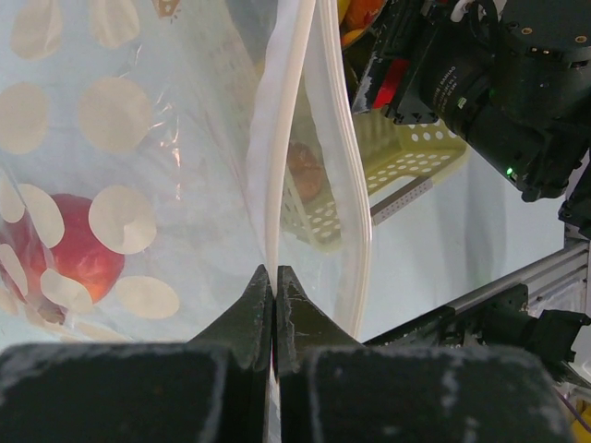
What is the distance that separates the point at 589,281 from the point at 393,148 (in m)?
0.58

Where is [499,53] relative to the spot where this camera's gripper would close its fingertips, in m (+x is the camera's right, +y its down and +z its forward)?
(0.111, -0.106, 0.057)

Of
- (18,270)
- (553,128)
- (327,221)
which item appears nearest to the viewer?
(553,128)

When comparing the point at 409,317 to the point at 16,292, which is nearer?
the point at 16,292

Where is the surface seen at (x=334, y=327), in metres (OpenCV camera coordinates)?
(0.009, 0.023, 0.088)

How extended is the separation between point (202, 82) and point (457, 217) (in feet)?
1.23

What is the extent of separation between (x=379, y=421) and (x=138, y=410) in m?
0.02

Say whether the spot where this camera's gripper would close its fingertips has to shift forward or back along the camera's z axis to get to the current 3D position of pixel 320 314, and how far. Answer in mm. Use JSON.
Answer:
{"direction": "back", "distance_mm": 53}

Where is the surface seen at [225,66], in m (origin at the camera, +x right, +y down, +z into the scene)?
(-0.061, -0.134, 0.342)

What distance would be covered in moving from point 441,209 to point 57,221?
1.425 ft

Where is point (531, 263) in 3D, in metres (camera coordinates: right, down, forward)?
(0.385, 0.069, 0.659)

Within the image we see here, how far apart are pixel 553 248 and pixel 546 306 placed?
10.0cm

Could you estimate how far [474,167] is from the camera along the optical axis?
545 mm

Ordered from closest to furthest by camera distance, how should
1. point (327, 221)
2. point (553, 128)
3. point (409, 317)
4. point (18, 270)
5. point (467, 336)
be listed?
point (553, 128)
point (18, 270)
point (327, 221)
point (409, 317)
point (467, 336)

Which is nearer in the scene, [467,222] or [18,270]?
[18,270]

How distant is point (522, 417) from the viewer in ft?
0.10

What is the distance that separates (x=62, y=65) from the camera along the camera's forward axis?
291 millimetres

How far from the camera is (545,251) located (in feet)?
2.22

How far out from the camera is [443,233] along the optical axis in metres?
0.53

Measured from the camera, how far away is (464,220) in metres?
0.55

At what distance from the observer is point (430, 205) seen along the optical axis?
20.02 inches

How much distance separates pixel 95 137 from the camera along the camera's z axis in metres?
0.30

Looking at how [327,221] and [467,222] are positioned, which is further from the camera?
[467,222]

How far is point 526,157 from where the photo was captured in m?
0.23

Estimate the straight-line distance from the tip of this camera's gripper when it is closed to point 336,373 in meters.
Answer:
0.12

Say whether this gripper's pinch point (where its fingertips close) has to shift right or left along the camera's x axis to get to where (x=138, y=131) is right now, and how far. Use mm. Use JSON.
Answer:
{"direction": "left", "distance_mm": 122}

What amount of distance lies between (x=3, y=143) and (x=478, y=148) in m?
0.33
